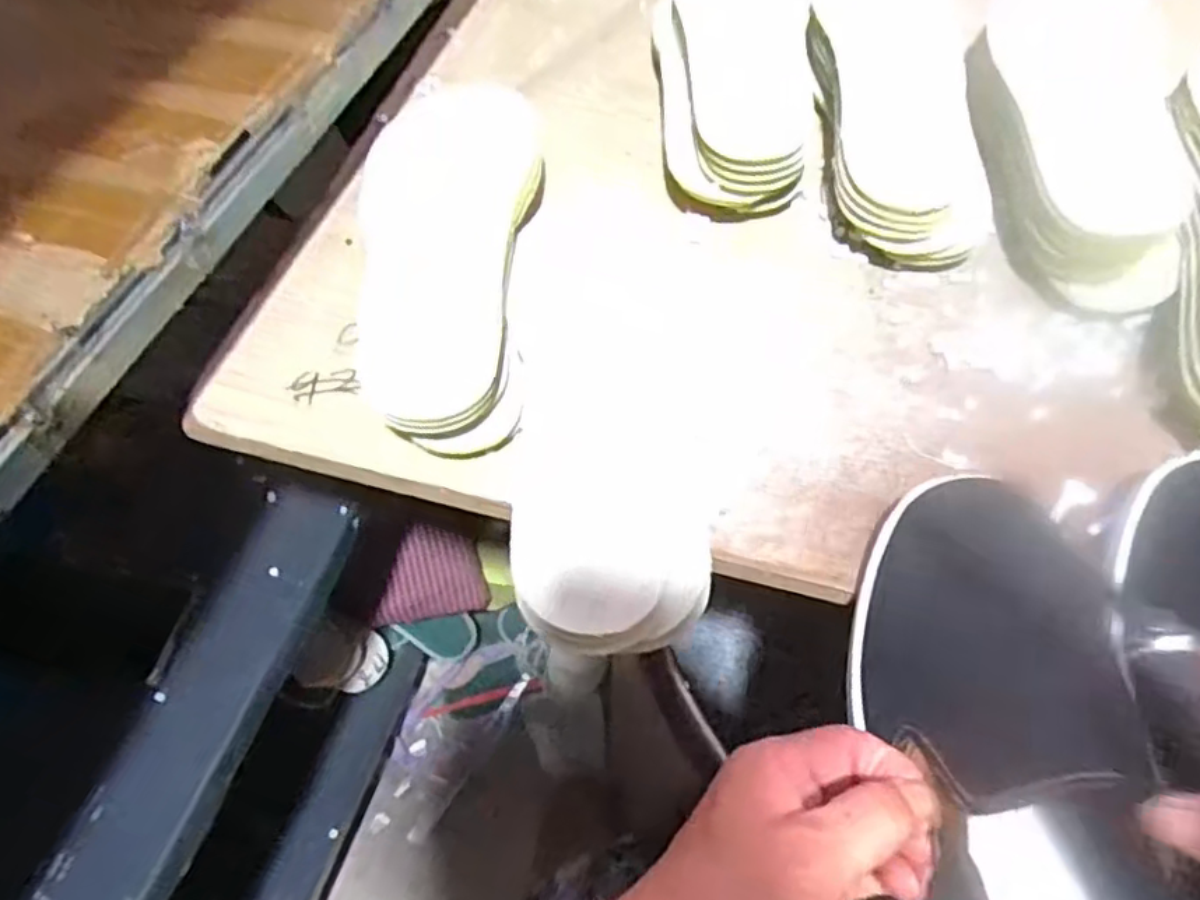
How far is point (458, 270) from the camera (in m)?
0.427
